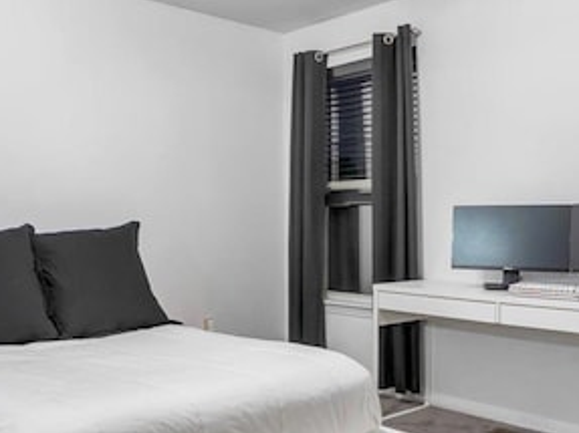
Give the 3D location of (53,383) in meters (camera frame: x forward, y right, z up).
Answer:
(1.94, -0.73, -0.51)

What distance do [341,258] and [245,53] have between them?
156 cm

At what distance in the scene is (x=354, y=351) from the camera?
170 inches

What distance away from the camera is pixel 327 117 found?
4.43m

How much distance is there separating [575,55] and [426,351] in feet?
5.81

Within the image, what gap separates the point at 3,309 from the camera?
2.56 m

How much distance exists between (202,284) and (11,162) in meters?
1.42

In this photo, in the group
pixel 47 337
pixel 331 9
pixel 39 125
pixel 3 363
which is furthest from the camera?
pixel 331 9

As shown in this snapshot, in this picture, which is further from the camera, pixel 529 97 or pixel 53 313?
pixel 529 97

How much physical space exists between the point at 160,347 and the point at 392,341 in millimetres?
1716

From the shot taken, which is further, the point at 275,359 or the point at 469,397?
the point at 469,397

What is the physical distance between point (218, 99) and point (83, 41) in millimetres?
1000

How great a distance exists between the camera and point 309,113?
4.40m

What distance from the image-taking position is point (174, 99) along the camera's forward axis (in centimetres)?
402

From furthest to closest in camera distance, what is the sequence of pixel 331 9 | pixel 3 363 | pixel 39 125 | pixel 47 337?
pixel 331 9
pixel 39 125
pixel 47 337
pixel 3 363

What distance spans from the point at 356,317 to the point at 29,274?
2.25 meters

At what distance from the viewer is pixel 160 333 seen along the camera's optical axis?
9.38 ft

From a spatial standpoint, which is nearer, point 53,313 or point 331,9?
point 53,313

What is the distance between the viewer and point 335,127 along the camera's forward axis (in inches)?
175

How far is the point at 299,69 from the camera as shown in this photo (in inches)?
175

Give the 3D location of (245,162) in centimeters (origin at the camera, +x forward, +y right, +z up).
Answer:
(443, -31, 37)

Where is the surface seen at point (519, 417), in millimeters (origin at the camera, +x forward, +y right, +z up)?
(3479, 1177, -1044)

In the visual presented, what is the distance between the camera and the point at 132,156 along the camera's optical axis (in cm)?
379
